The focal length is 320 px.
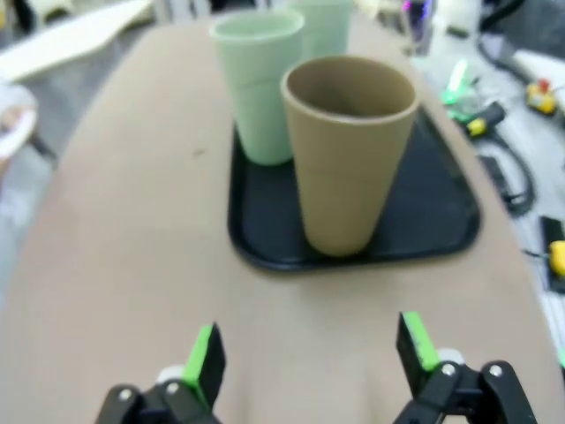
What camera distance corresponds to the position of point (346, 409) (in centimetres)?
21.1

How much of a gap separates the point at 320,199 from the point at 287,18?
0.623 feet

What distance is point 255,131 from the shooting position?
12.51 inches

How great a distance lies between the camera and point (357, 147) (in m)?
0.170

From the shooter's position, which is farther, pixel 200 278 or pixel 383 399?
pixel 200 278

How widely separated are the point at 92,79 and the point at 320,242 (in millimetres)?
3011

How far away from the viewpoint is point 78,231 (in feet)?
1.068

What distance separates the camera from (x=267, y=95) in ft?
0.907

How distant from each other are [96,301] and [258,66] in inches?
10.49

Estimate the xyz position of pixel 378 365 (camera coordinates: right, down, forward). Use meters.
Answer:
(0.076, 0.118, 0.229)

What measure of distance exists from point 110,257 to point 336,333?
0.776ft

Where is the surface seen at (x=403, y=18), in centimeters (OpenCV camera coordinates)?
(66.9, -109.4, 145.4)

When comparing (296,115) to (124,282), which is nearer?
(296,115)

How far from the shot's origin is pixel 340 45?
353mm

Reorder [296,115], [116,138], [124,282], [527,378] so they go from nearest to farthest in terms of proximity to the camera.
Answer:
1. [296,115]
2. [527,378]
3. [124,282]
4. [116,138]

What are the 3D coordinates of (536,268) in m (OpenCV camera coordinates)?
(0.415, 0.085, 0.405)

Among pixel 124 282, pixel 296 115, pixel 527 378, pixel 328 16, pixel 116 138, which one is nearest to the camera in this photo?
pixel 296 115

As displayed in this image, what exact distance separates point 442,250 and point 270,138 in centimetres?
20.5

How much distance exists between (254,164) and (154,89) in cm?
28.7

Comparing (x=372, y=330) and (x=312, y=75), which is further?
(x=372, y=330)

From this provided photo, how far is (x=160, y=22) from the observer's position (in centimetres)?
327.8

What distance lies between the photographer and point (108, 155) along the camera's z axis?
1.321 ft

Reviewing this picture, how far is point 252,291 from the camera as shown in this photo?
275 millimetres
